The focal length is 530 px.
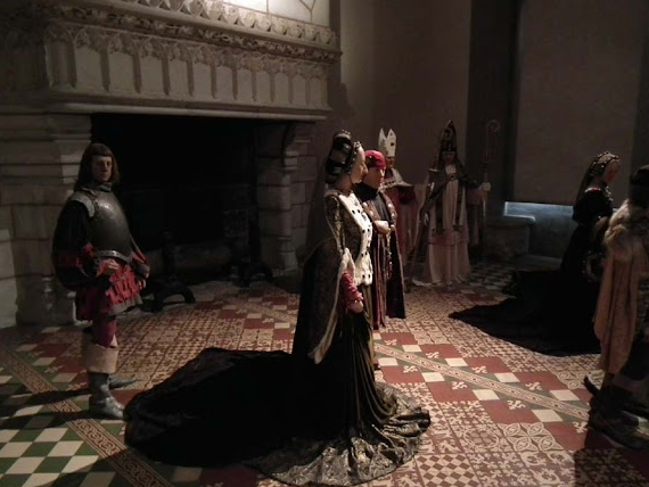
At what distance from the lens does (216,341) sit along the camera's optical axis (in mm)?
4811

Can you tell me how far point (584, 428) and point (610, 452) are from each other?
266 mm

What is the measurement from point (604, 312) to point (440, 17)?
583 cm

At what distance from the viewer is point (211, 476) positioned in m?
2.85

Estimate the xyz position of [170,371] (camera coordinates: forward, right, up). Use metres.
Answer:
(4.18, -1.21, -1.01)

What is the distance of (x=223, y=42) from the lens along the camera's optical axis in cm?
559

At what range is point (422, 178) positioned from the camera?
26.9 feet

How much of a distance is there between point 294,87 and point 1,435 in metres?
4.76

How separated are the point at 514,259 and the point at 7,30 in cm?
672

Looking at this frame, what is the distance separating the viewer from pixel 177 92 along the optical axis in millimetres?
5298

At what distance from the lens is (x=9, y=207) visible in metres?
4.97

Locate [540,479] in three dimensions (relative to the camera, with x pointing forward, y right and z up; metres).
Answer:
(2.81, 1.14, -1.24)

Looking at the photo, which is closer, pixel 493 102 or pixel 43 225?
pixel 43 225

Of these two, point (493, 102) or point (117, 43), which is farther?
point (493, 102)

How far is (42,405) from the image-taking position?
367 centimetres

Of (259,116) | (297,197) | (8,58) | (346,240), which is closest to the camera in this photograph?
(346,240)

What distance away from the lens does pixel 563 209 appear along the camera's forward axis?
7.78 meters

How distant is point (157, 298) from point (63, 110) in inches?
83.0

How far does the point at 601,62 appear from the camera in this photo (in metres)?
6.90

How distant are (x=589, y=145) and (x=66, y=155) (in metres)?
6.38

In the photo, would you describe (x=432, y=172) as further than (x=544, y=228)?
No

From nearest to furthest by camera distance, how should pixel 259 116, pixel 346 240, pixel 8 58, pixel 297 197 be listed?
pixel 346 240, pixel 8 58, pixel 259 116, pixel 297 197

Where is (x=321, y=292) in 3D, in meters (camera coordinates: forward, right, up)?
(2.94, -0.02, -0.27)
